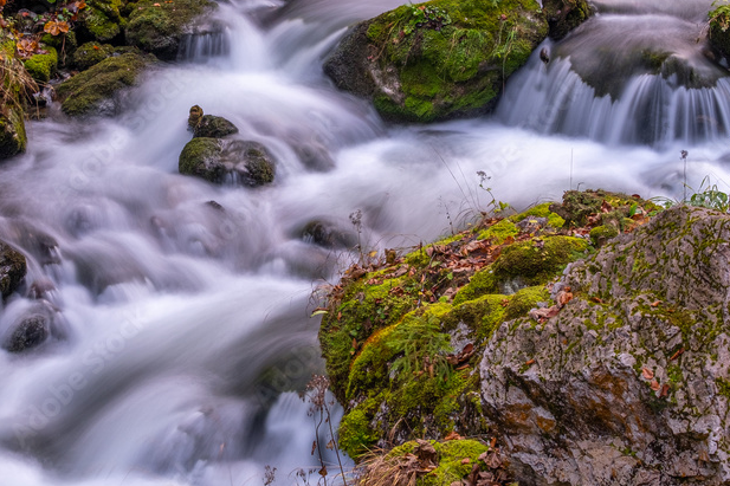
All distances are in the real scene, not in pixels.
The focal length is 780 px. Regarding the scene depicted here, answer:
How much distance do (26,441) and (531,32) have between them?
7410 mm

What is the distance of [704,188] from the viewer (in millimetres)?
7933

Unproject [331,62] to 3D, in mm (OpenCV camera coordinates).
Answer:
(-457, -2504, 10593)

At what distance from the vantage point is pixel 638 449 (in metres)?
2.99

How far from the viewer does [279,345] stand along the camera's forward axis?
6795 mm

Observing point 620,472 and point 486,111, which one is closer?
point 620,472

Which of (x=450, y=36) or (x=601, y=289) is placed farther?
(x=450, y=36)

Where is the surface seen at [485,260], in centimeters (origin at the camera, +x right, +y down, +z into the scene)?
(91, 13, 589)

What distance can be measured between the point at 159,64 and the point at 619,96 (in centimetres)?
624

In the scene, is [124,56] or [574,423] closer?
[574,423]

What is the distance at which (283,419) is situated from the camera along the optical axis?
6.00 m

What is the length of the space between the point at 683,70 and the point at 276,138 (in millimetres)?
5052

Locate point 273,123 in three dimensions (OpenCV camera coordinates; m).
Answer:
(-1.17, -1.54, 9.95)

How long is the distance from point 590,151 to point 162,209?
5.08 m

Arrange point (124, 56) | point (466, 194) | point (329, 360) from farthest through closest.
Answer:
point (124, 56) → point (466, 194) → point (329, 360)

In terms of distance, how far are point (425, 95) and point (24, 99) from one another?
5091 mm

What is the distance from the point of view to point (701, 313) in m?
3.01

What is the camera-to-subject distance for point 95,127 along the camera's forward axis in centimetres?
991

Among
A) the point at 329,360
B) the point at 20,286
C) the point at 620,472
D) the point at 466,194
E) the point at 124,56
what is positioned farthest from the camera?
the point at 124,56

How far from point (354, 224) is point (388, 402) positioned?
11.3ft

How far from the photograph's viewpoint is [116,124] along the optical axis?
393 inches

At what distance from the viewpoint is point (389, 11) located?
1041cm

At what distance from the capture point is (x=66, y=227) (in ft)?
27.5
